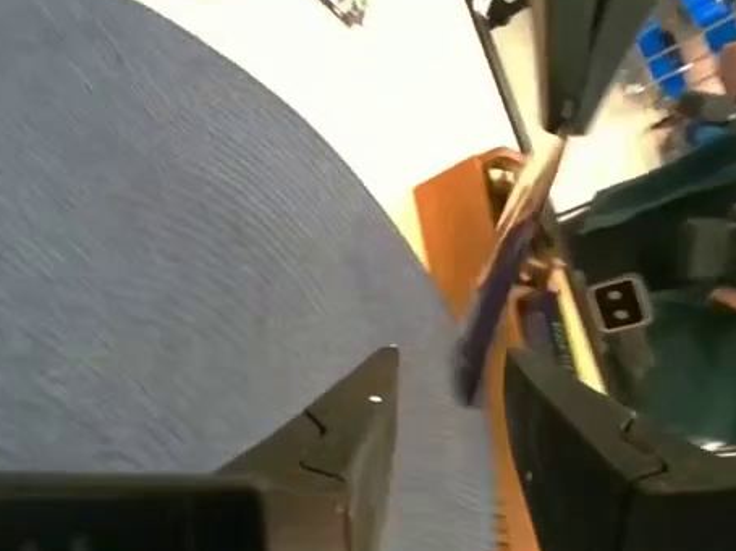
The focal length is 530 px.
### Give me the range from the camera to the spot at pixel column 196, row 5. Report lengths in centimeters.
Around 25.5 centimeters

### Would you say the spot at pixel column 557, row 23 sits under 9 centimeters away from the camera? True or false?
False

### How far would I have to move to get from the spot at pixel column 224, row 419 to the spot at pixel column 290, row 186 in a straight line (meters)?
Around 0.117 meters

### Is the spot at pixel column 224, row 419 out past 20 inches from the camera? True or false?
False

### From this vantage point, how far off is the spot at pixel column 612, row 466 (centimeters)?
Around 6.0 centimeters

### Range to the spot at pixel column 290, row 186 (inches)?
Around 10.4 inches

